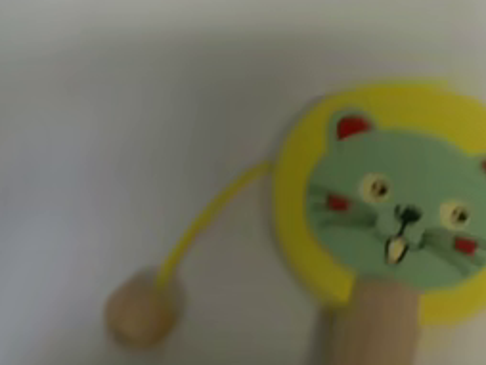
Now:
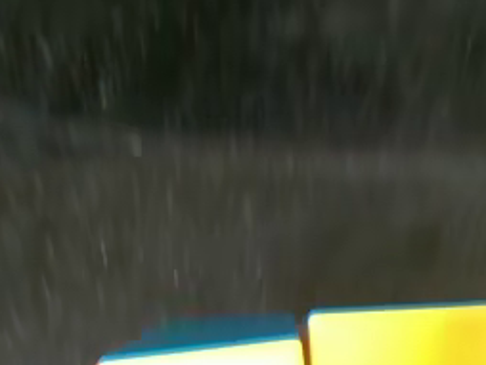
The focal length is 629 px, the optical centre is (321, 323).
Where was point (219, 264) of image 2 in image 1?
out of view
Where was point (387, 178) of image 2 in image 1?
out of view
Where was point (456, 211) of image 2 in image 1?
out of view
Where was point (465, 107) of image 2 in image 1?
out of view
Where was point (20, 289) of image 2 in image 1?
out of view
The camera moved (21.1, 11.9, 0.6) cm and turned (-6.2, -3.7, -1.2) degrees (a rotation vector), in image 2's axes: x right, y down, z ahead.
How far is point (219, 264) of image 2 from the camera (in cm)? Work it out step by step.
Same point in image 1: out of view, so can't triangulate
Depth ~ 19.6 cm
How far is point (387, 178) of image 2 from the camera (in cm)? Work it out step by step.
Same point in image 1: out of view, so can't triangulate
Depth ~ 20.2 cm
